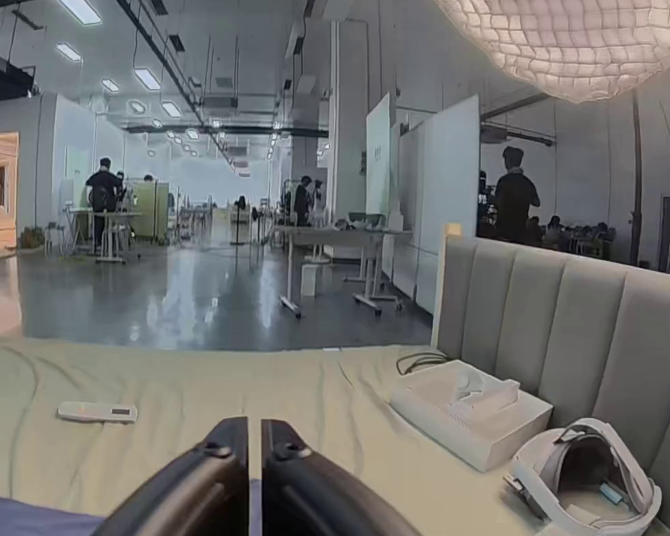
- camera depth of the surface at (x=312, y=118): 272.8 inches
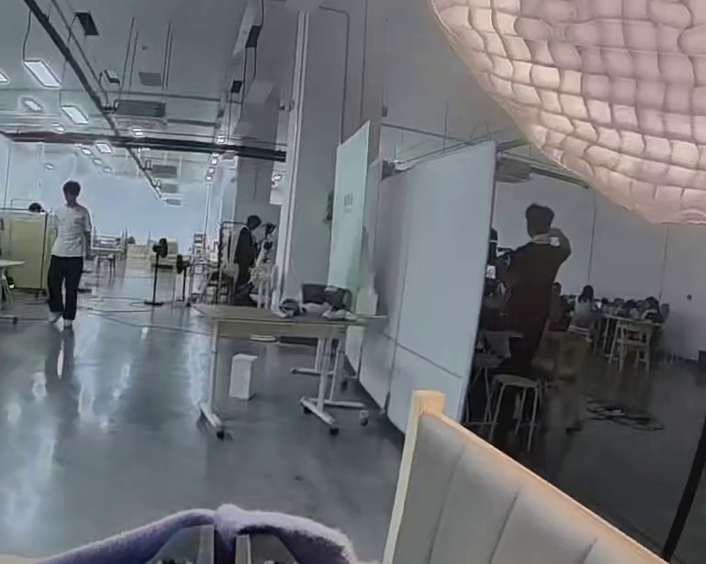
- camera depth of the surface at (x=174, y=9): 248.9 inches
